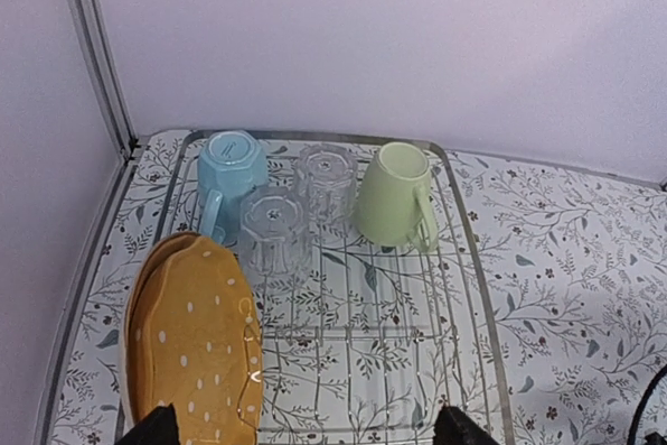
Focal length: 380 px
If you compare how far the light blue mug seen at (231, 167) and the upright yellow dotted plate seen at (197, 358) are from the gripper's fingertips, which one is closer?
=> upright yellow dotted plate
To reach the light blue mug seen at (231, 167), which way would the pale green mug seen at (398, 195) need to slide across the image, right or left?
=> left
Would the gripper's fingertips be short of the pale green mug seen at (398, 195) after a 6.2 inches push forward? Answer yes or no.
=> yes
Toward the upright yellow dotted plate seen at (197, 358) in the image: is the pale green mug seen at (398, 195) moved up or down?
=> down
